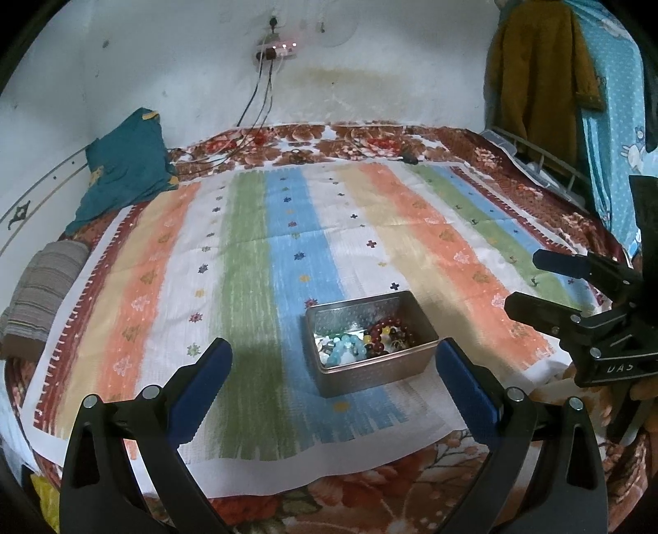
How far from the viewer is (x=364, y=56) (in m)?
0.804

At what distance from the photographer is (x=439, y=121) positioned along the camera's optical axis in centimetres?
107.4

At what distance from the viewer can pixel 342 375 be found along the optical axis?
0.798 feet

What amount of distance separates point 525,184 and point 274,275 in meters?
1.131

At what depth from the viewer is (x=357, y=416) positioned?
246 mm

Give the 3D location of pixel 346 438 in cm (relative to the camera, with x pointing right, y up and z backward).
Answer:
(1.3, -16.9, -21.6)

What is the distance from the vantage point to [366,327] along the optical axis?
1.156 ft

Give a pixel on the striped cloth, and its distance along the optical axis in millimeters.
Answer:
[255,263], 446 millimeters

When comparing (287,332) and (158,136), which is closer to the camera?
(287,332)

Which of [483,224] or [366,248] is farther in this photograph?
[483,224]

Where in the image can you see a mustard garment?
(539, 78)

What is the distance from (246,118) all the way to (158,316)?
93.5 cm

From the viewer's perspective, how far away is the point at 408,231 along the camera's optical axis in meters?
0.534

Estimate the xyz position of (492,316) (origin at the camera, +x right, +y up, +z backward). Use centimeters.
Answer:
(27.2, -7.7, -36.7)

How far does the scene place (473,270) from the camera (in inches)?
17.83

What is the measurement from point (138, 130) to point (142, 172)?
28.3 centimetres

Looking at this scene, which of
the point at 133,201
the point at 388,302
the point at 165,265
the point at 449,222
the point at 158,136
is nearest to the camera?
the point at 388,302

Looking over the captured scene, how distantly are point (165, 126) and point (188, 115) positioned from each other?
119 mm

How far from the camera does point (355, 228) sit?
20.90 inches

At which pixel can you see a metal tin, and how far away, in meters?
[372, 372], 0.256 meters
